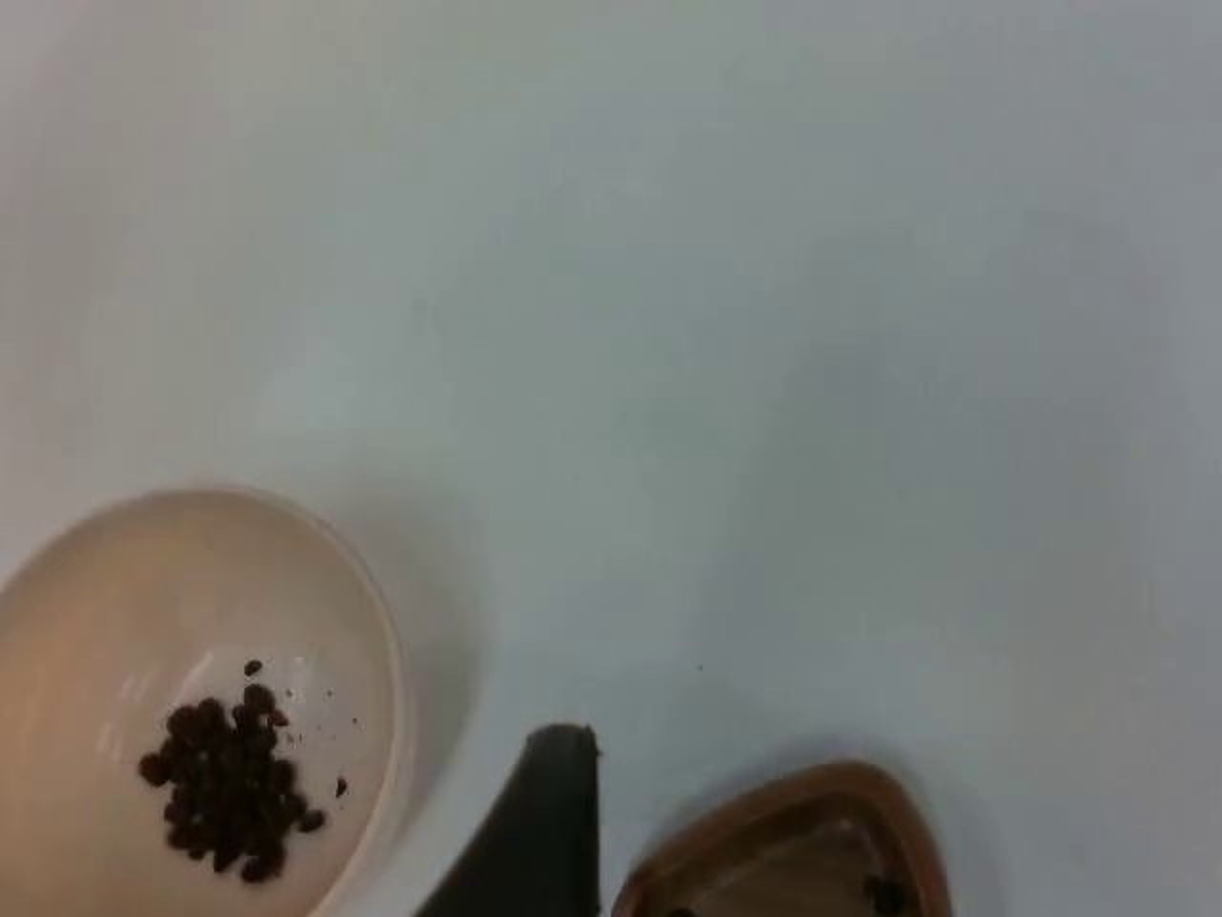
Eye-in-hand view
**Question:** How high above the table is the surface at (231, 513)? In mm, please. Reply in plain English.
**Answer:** Measured up from the table, the surface at (231, 513) is at 63 mm.

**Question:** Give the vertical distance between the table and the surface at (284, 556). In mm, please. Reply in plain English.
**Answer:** Relative to the table, the height of the surface at (284, 556) is 43 mm.

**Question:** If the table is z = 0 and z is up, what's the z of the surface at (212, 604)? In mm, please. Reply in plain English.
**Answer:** Measured up from the table, the surface at (212, 604) is at 21 mm.

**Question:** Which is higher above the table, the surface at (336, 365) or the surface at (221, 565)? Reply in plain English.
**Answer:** The one that's higher is the surface at (221, 565).

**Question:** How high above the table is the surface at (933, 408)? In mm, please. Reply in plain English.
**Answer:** The surface at (933, 408) is 0 mm above the table.

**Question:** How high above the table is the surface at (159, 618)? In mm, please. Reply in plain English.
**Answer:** Relative to the table, the height of the surface at (159, 618) is 26 mm.

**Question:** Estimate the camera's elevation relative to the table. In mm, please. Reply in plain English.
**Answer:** The camera is 371 mm above the table.

